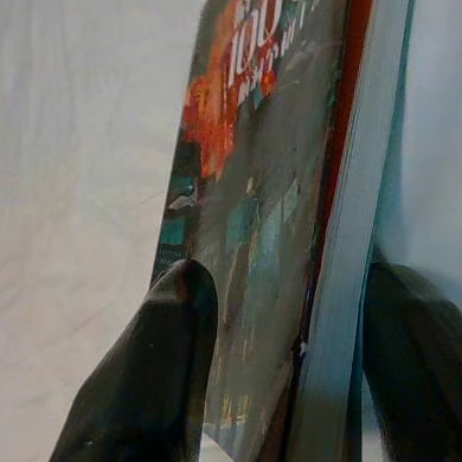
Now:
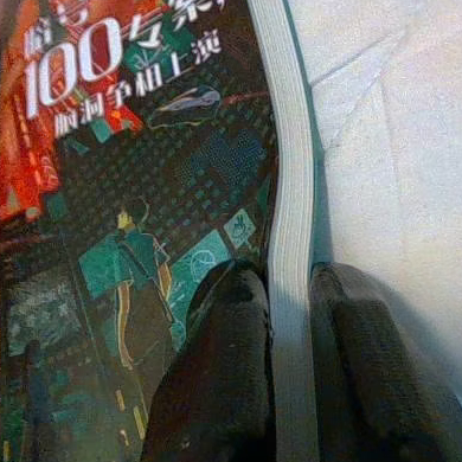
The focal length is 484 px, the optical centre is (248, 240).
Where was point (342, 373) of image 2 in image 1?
on the gripper
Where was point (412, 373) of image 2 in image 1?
on the gripper
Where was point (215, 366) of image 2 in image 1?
on the gripper
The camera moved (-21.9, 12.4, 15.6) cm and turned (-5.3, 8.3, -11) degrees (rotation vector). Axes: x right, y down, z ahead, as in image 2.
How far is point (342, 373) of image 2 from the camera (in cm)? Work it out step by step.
Match in image 1: it moves with the camera, so can't triangulate
Estimated depth ≈ 6.9 cm
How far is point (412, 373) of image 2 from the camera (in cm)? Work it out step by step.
Match in image 1: it moves with the camera, so can't triangulate
Estimated depth ≈ 6.5 cm
